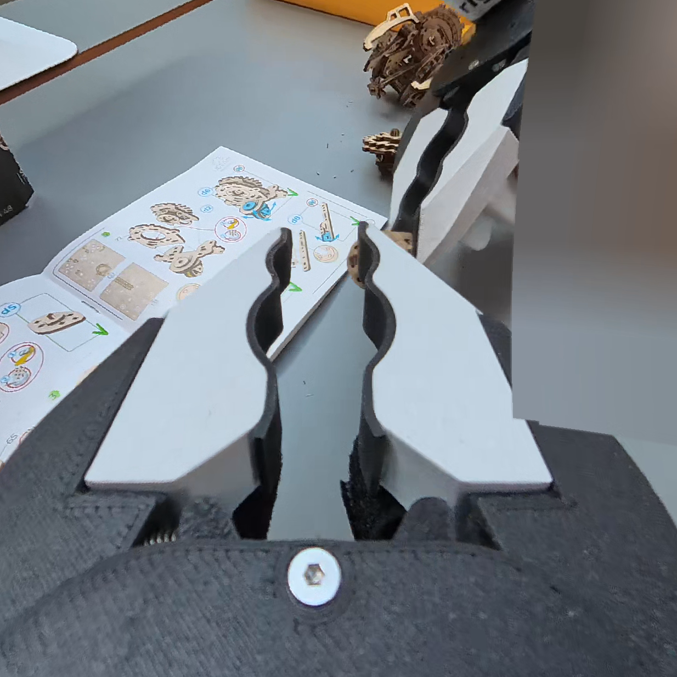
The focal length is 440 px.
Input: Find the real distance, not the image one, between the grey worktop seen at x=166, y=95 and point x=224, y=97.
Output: ~5.0cm.
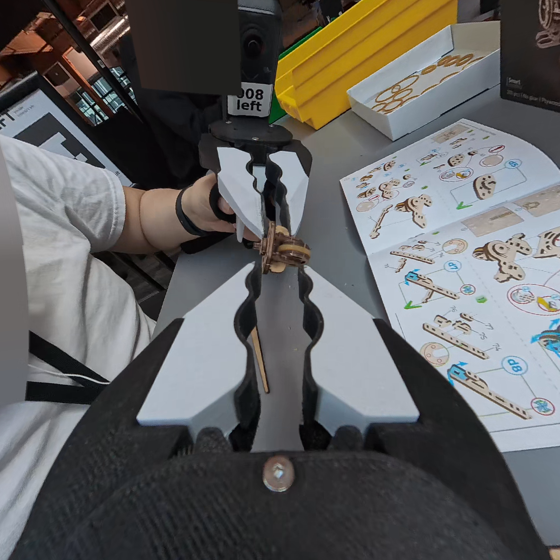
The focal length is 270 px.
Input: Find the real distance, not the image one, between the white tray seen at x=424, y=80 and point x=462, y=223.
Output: ~33.4cm.
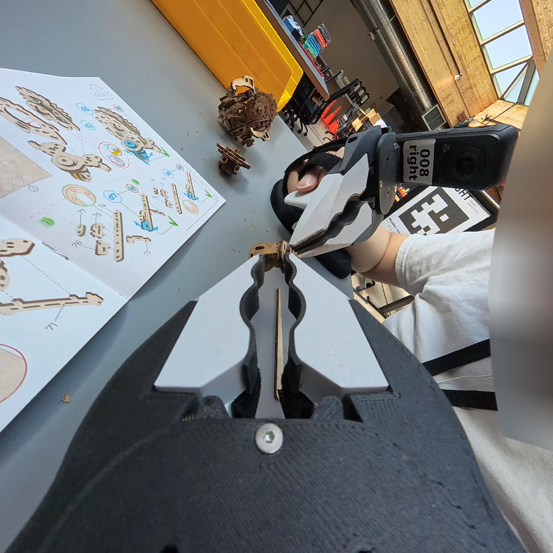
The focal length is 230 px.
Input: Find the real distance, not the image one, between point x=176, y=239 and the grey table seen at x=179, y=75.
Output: ~29.0cm.
